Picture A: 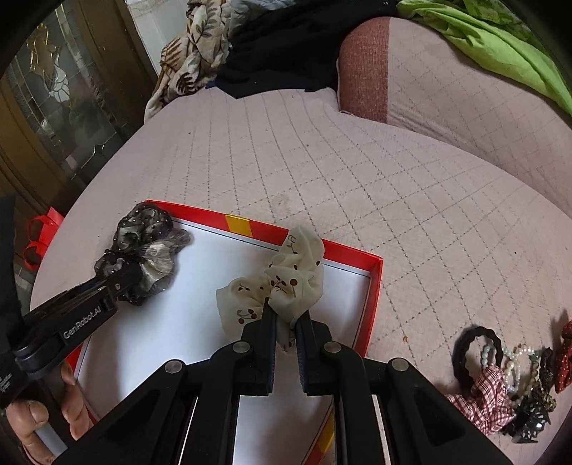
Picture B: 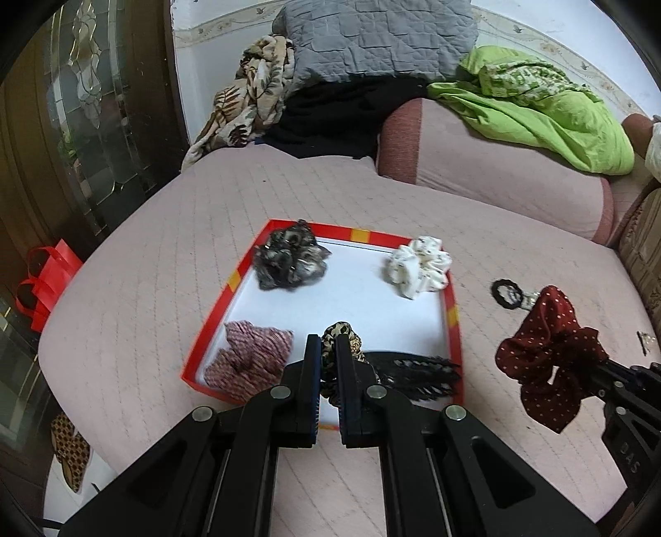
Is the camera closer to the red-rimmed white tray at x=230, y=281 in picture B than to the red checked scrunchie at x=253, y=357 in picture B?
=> No
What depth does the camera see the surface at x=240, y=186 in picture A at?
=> Its depth is about 0.252 m.
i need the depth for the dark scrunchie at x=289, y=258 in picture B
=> Around 0.289 m.
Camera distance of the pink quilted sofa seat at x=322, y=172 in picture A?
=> Its depth is about 0.245 m.
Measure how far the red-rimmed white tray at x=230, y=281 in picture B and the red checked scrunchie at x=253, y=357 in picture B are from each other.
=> Straight line: 0.107 m.
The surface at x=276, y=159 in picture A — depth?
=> It's roughly 0.269 m from the lens.
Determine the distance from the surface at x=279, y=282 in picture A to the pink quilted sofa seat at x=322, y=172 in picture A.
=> 0.173 m
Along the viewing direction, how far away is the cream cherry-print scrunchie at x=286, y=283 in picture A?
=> Approximately 0.116 m.
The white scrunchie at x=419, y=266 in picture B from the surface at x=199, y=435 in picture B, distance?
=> My estimate is 0.279 m.
